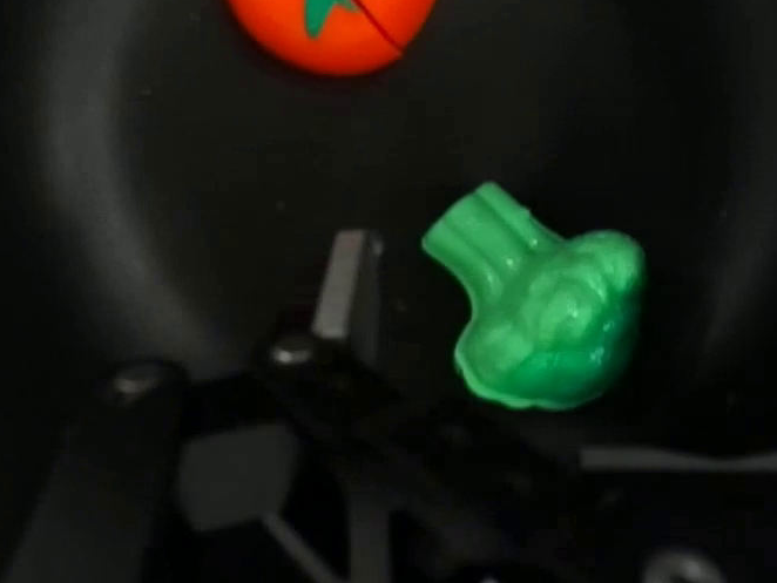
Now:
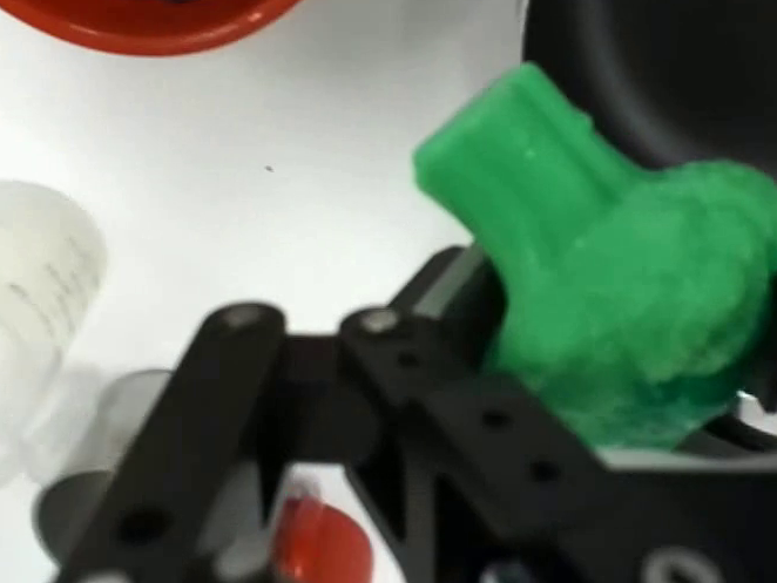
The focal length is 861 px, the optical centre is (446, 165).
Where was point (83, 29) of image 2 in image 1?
out of view
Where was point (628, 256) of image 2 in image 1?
moved
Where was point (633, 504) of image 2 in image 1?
on the gripper
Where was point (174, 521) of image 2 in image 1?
on the gripper
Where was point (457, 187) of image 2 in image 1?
moved
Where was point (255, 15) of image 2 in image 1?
out of view
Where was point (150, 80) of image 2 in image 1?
out of view
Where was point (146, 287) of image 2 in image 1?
out of view
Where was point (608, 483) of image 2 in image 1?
on the gripper
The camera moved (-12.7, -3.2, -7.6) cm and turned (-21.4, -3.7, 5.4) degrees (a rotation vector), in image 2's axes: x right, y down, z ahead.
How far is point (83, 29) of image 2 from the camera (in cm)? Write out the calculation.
Same point in image 1: out of view, so can't triangulate
Depth by eye ~ 29.5 cm
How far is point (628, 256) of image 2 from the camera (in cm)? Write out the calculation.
Same point in image 1: it moved, so can't triangulate
Depth by eye ~ 12.8 cm
